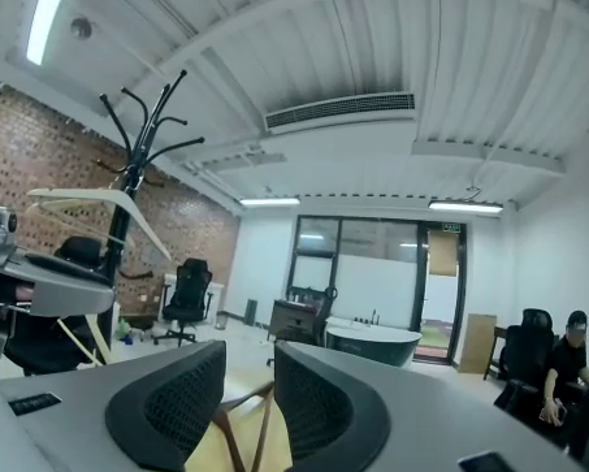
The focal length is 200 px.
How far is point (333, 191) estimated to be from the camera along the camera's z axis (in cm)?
470.4

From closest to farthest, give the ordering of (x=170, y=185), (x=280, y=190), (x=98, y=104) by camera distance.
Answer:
(x=98, y=104) < (x=170, y=185) < (x=280, y=190)

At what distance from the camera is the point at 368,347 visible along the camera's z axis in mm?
2777

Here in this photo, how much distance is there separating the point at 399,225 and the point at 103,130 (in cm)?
630.1

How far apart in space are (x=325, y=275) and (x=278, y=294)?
126.3cm

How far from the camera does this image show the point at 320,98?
2262 millimetres

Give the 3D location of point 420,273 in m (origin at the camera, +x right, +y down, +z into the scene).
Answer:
(2.931, 0.813, 4.371)

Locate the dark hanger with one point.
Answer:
(241, 442)

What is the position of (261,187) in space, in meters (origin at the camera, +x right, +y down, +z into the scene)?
(-0.780, -1.208, 4.858)

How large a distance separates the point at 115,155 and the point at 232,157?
7.187 ft

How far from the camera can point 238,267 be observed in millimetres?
5369

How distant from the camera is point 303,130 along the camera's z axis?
7.739ft

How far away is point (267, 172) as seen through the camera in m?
4.144

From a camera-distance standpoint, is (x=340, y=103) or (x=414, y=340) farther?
(x=414, y=340)

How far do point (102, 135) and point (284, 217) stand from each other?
4.462 meters

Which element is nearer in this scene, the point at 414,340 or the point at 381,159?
the point at 414,340

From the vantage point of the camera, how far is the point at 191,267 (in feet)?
9.859

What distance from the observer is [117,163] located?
7.602 feet
